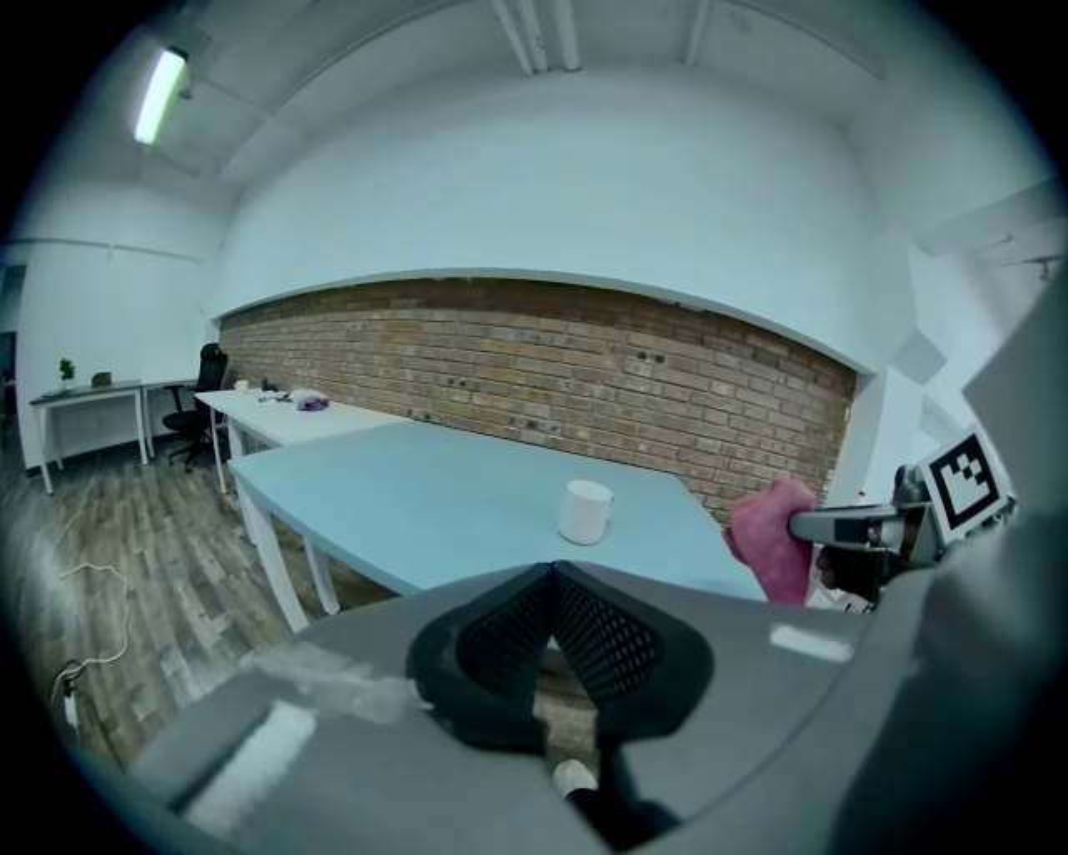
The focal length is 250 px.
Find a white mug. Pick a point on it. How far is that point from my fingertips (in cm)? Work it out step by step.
Where the fingertips would meet: at (556, 550), depth: about 11.0 cm
White mug: at (584, 511), depth: about 38.2 cm
Forward = object depth - fingertip depth = 38.2 - 11.0 = 27.2 cm
Right of the fingertips: about 6.4 cm
Down from the fingertips: about 6.7 cm
Total distance = sqrt(forward^2 + right^2 + down^2) = sqrt(27.2^2 + 6.4^2 + 6.7^2) = 28.7 cm
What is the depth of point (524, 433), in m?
0.979
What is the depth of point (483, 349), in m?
0.954
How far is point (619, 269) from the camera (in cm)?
68.9
